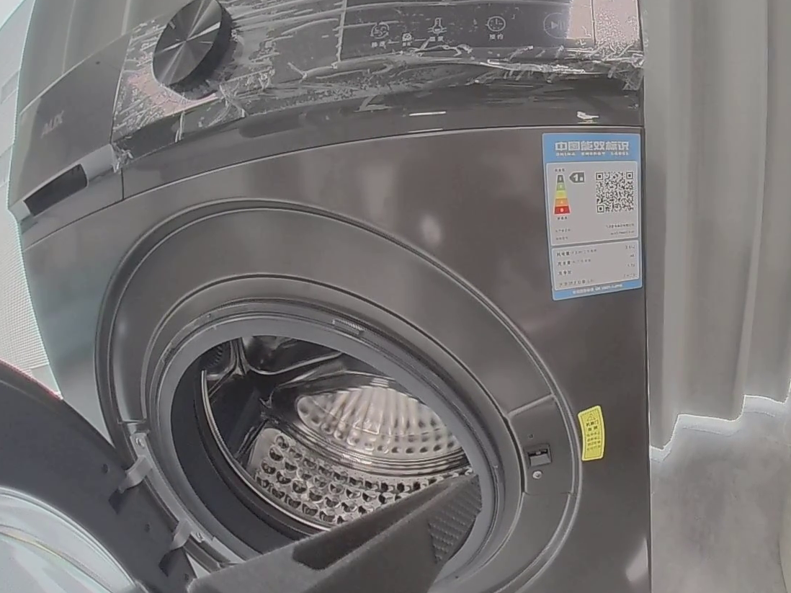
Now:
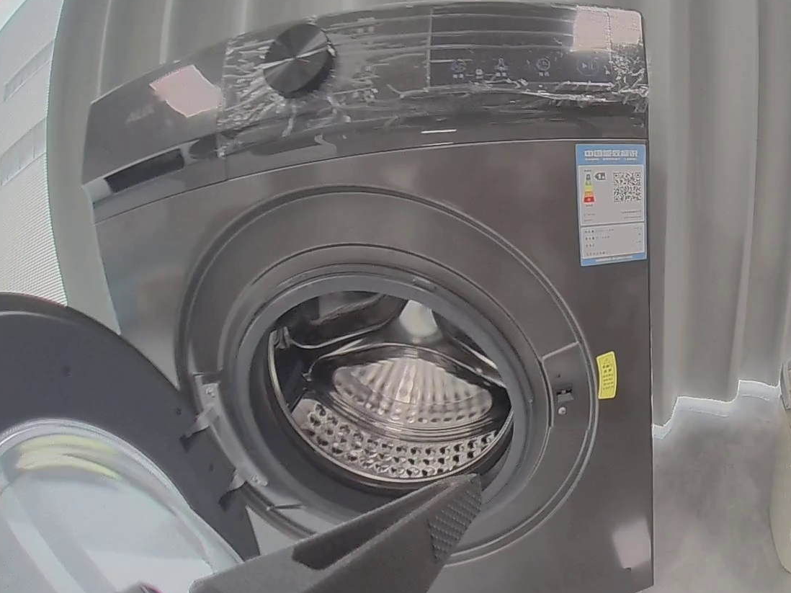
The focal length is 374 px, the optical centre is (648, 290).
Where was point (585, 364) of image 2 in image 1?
[563, 418]
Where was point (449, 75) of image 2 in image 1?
[366, 43]
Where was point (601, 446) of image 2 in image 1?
[589, 501]
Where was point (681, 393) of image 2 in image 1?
[681, 410]
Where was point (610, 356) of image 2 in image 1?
[595, 411]
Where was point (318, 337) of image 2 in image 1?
[276, 363]
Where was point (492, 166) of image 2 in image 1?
[426, 167]
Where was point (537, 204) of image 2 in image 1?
[490, 217]
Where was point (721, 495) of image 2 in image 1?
[726, 528]
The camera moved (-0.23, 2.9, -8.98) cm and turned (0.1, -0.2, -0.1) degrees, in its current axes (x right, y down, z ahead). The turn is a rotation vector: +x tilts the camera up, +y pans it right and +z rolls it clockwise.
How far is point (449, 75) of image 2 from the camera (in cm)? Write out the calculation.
In image 1: (366, 43)
Lens distortion: too large to triangulate
Depth ≈ 24.3 cm
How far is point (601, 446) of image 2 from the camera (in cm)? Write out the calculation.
In image 1: (589, 501)
Lens distortion: too large to triangulate
Depth ≈ 41.0 cm
